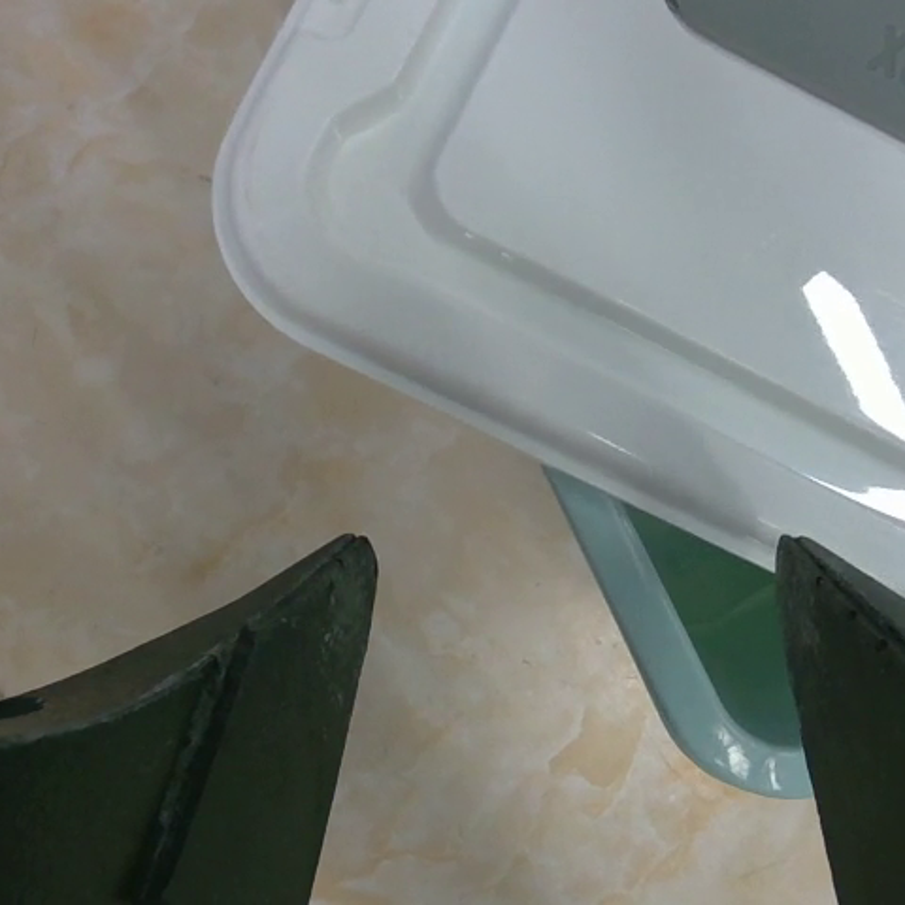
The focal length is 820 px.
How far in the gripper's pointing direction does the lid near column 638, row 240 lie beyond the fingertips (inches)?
about 2 inches

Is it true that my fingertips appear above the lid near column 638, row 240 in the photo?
no

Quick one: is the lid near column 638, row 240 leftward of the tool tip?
no

